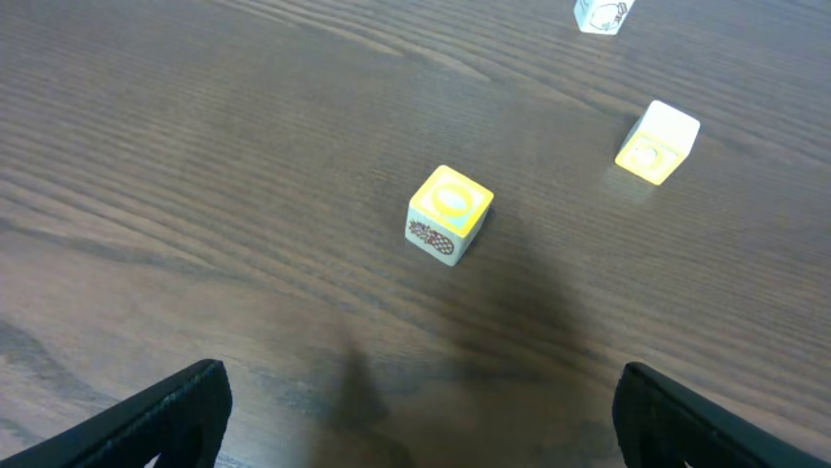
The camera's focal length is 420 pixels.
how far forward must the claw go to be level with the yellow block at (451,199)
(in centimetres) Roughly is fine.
11

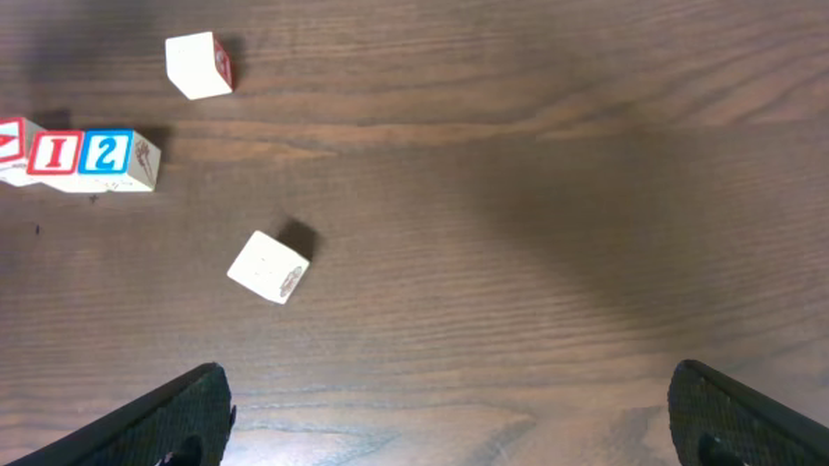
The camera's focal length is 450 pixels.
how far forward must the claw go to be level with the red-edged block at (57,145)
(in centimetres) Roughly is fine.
20

